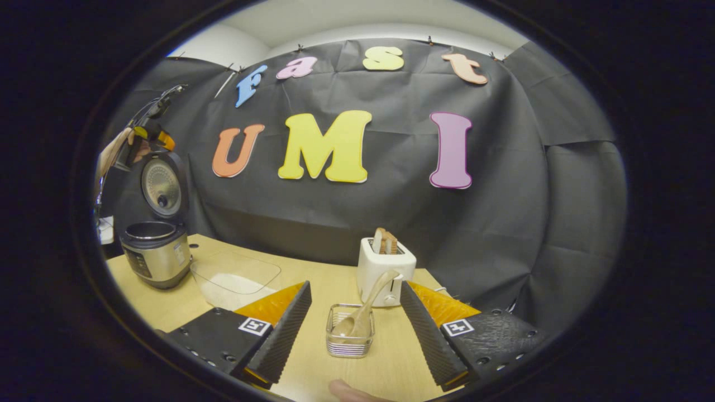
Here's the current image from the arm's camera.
the wooden spoon @ (x=365, y=310) vs the white toaster @ (x=384, y=266), which is further away
=> The white toaster
How far is the point at (x=471, y=243) from where the picture was taken (millimetres)?
=> 547 mm
Checking: how far is the point at (x=265, y=119) from my camera right now (millimetres)?
=> 665 mm
